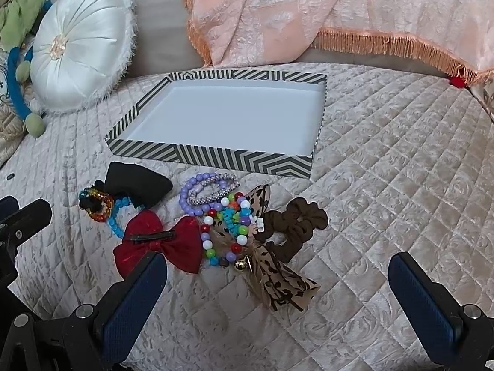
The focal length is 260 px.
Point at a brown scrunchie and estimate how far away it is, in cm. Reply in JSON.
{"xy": [300, 218], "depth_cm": 26.3}
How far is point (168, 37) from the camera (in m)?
0.59
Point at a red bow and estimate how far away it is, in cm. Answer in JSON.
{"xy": [181, 249], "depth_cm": 23.9}
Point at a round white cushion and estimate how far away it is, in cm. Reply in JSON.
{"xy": [84, 36], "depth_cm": 45.1}
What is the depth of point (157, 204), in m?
0.31
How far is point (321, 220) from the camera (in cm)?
25.9
